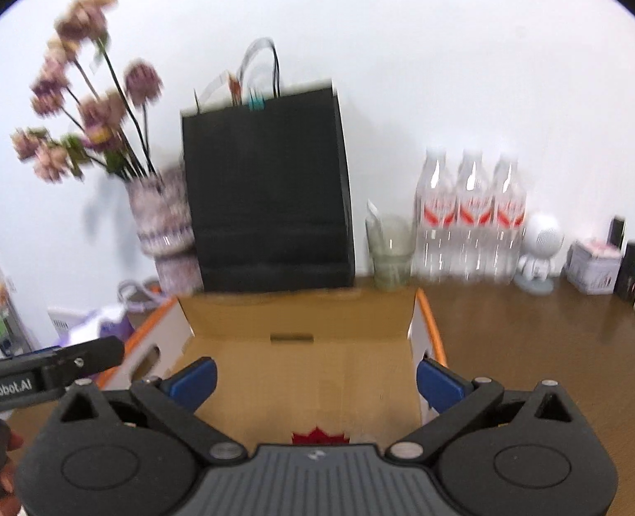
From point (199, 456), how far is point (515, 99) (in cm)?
59.9

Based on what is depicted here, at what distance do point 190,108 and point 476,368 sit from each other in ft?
2.108

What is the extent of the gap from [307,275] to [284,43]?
41.0 centimetres

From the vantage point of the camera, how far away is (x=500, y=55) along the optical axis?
0.372 m

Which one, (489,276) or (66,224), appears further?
(66,224)

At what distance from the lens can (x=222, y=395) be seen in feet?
1.043

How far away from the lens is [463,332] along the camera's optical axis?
38.1 cm

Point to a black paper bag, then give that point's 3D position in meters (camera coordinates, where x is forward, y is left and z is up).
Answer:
[266, 188], at (0.443, 0.074, 0.103)

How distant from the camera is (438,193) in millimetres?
454

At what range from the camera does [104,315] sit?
34.6cm

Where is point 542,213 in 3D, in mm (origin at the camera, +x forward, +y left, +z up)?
(463, -422, 95)

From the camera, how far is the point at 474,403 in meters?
0.069

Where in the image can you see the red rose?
[320, 436]

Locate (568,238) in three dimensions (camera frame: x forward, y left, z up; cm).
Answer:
(46.5, -50.2, 5.3)

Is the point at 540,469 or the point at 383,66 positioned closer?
the point at 540,469

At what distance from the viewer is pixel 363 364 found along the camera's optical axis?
0.345 meters

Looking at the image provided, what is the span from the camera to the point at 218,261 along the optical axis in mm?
500

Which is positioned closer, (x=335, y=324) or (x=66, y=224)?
(x=335, y=324)

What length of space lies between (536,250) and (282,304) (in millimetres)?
428
